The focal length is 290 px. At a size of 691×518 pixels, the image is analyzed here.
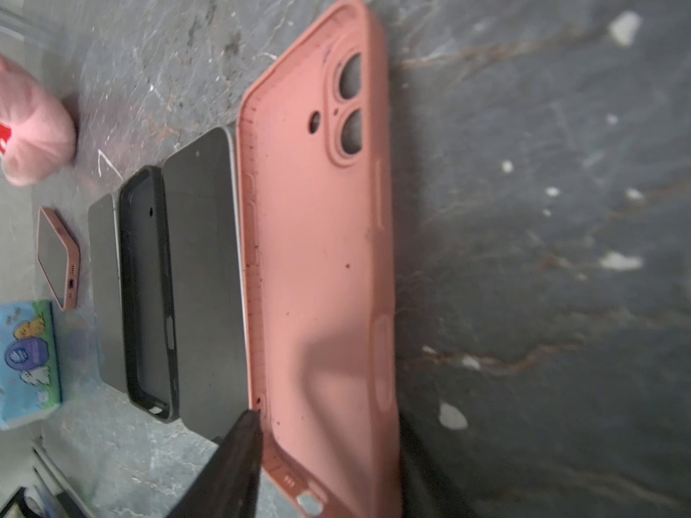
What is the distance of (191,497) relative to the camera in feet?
0.193

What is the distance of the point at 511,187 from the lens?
0.253 ft

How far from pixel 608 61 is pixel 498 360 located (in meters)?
0.068

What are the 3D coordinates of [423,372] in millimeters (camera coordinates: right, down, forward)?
(23, 32, 90)

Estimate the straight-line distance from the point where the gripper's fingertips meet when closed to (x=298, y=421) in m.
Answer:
0.028

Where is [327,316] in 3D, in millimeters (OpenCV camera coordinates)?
(-7, 20, 106)

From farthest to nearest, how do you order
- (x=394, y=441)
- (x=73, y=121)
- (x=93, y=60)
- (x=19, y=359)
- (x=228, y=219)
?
(x=19, y=359), (x=73, y=121), (x=93, y=60), (x=228, y=219), (x=394, y=441)

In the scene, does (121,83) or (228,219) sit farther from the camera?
(121,83)

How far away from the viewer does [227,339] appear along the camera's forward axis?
0.467 feet

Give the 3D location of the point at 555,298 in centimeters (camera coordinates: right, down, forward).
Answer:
(5.0, 0.9, 7.3)

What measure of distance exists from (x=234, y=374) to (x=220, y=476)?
0.262ft

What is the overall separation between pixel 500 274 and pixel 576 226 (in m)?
0.019

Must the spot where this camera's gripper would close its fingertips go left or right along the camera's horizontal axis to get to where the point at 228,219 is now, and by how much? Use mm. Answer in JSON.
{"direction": "left", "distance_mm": 52}

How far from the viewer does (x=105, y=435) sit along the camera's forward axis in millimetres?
253

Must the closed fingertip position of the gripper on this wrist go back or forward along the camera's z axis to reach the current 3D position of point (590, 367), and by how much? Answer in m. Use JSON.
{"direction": "back", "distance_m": 0.025}

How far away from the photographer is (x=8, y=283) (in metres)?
0.457

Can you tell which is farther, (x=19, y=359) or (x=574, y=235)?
(x=19, y=359)

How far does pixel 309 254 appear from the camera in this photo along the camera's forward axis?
111mm

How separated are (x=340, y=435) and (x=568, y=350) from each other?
2.93 inches

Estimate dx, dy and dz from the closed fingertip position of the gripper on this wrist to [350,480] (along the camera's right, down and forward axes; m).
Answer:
(0.008, 0.022, 0.007)

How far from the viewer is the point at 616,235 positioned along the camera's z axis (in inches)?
2.63

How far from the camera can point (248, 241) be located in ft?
0.416

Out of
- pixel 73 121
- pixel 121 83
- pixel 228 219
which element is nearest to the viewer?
pixel 228 219

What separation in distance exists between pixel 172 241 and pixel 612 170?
195mm

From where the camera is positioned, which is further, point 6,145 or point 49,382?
point 49,382

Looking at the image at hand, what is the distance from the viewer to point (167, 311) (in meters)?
0.178

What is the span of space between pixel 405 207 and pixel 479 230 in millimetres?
22
